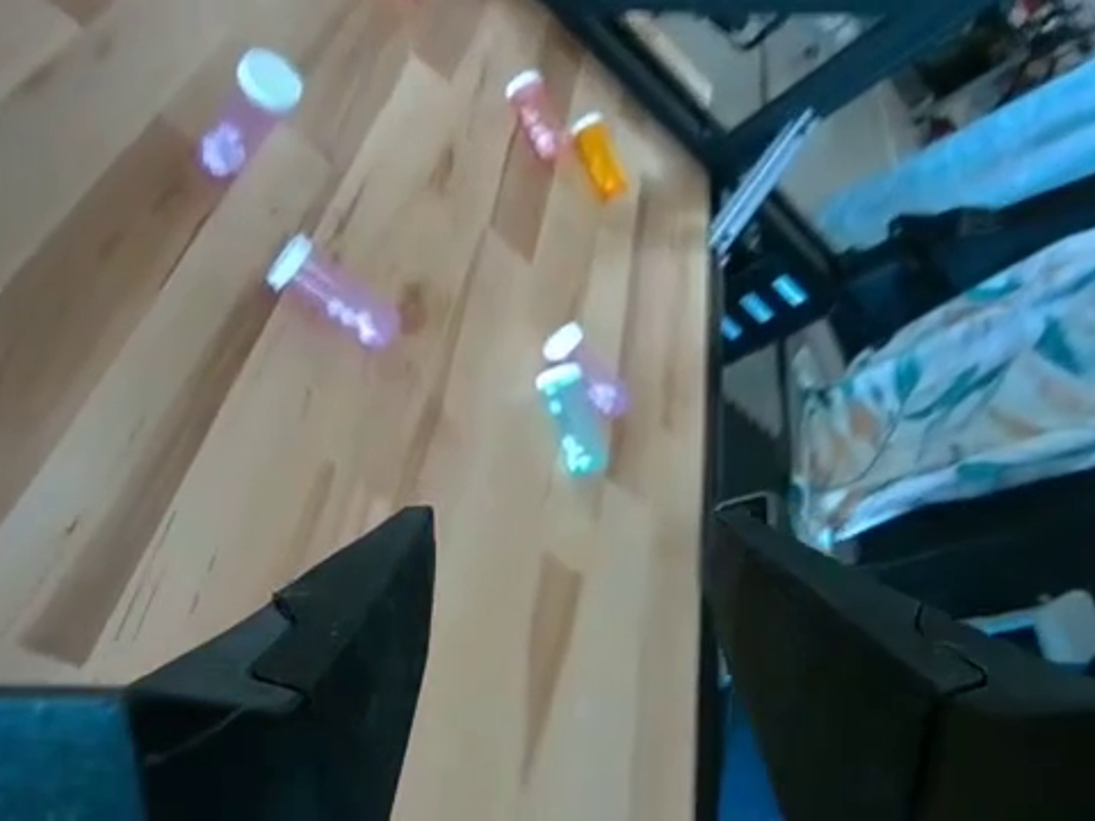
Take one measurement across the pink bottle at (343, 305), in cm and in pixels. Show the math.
Real size ~ 6.6 cm
Opposite edges: (280, 255), (389, 342)
Apparent size = sqrt((389 - 280)**2 + (342 - 255)**2) = 139 px
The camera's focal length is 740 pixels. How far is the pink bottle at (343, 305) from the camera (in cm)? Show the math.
Depth = focal length * real size / apparent size = 740 * 6.6 / 139 = 35.1 cm
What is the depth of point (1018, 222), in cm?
75.4
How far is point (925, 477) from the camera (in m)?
2.276
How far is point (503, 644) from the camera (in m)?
0.363
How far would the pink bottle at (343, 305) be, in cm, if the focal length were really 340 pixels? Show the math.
Depth = focal length * real size / apparent size = 340 * 6.6 / 139 = 16.1 cm
